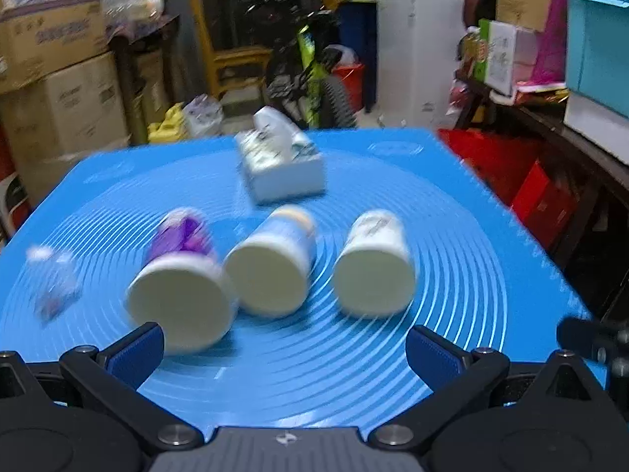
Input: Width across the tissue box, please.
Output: 92 millimeters
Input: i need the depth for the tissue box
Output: 425 millimeters
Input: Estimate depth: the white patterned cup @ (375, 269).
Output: 265 millimeters
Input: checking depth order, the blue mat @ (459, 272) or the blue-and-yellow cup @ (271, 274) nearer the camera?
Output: The blue-and-yellow cup
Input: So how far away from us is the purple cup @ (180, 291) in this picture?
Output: 245 millimeters
